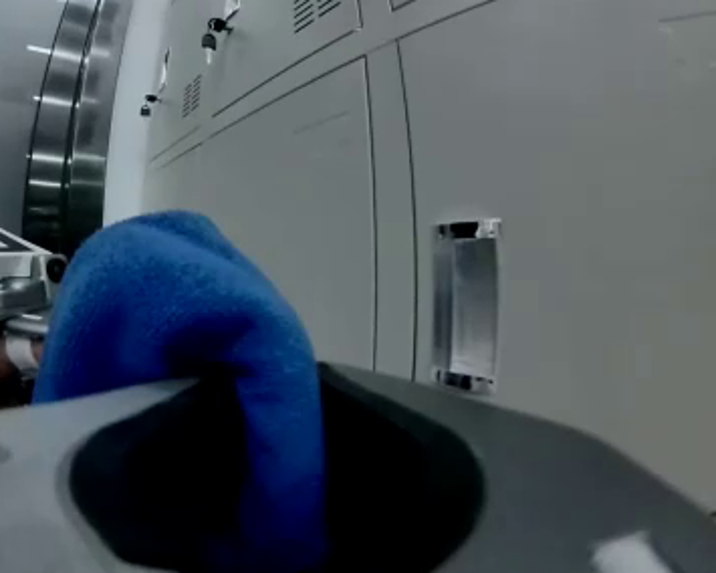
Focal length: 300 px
Q1. Estimate the camera's range to the blue cloth near x=180, y=325. Round it. Use a full sentence.
A1. The estimated depth of the blue cloth near x=180, y=325 from the camera is 7 centimeters.

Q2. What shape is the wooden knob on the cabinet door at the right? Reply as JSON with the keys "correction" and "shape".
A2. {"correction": "It is not a wooden knob; it is a shiny, silvery recessed handle.", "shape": "upright rectangle"}

Q3. camera to the point at x=53, y=57 distance pls
Round it. Use a full sentence.
A3. The camera sees the point at x=53, y=57 at a depth of 34 centimeters.

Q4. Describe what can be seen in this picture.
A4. A piece of soft fabric is bunched up close to the camera, by the dark opening in the gripper. Behind it is a bank of pale grey metal cabinets, with a recessed handle on the right and keys hanging from locks at the upper left. Curved shiny metal surfaces are at the far left edge.

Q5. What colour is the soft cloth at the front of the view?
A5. Bright blue

Q6. Depth of the point at x=13, y=134 from the viewer? Round it. Use a full sentence.
A6. The distance from the camera to the point at x=13, y=134 is 34 centimeters.

Q7. Which would the camera see as farther away: the point at x=481, y=31 or the point at x=343, y=259? Use a full sentence.
A7. Measured from the camera, the farther of the point at x=481, y=31 and the point at x=343, y=259 is the point at x=343, y=259.

